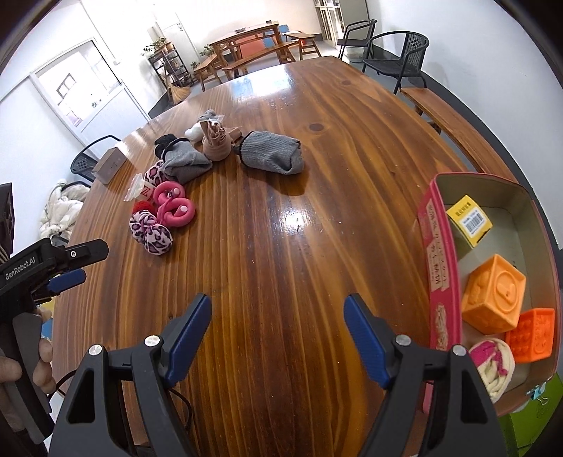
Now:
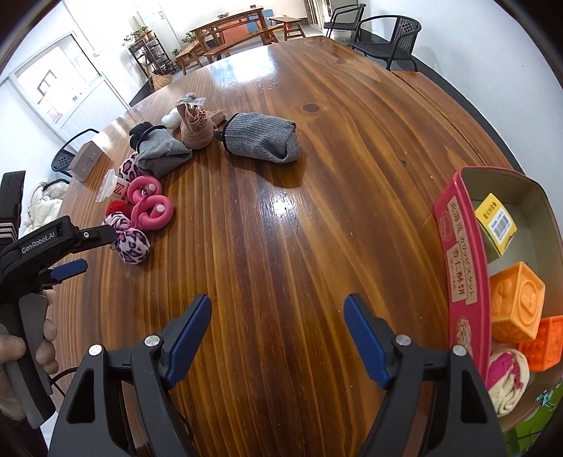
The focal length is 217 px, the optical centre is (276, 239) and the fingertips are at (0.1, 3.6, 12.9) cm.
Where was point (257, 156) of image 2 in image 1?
[267, 168]
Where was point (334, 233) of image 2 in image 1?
[328, 233]
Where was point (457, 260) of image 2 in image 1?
[434, 254]
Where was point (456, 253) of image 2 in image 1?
[433, 247]
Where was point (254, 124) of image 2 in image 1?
[266, 141]
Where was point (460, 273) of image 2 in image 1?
[437, 265]
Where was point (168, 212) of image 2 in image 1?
[190, 212]
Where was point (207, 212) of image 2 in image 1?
[224, 213]
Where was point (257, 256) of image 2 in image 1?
[264, 249]
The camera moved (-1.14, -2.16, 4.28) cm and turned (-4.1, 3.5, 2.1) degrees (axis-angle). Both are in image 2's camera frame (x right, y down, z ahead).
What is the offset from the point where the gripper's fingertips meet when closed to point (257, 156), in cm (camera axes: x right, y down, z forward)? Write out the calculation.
In image 1: (267, 168)
Lens distortion: small
Corrected for the turn = (267, 168) rotated by (4.1, -3.5, -2.1) degrees = (250, 151)
Parallax in x = 250 - 257 = -7 px, too small to triangulate
Estimated depth ≈ 23.4 cm
Right of the camera ≈ -2.2 cm
Down from the camera ≈ -9.5 cm
From the fingertips = (right, down, depth) - fingertips = (-2.2, -9.5, 23.4) - (0.1, 3.6, 12.9) = (-2.3, -13.1, 10.5) cm
Would the fingertips close on that exact spot? no
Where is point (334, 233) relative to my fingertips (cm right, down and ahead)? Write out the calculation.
In image 1: (328, 233)
Lens distortion: small
Corrected for the turn = (328, 233) rotated by (4.1, -3.5, -2.1) degrees = (314, 216)
Parallax in x = 314 - 334 = -20 px
Pixels from centre = 314 - 276 = 38 px
Depth = (focal length · move right - pixels from centre · move ahead) / parallax = (217 · (-1.14) - 38 · 4.28) / (-20) = (-247.38 - 162.64) / (-20) = -410.02 / (-20) = 20.5 cm
Right of the camera = (x - centre x) · depth / focal length = (334 - 276) · 20.5 / 217 = 5.5 cm
Down from the camera = (y - centre y) · depth / focal length = (233 - 239) · 20.5 / 217 = -0.6 cm
From the fingertips = (right, down, depth) - fingertips = (5.5, -0.6, 20.5) - (0.1, 3.6, 12.9) = (5.4, -4.2, 7.6) cm
Would the fingertips close on that exact spot? no
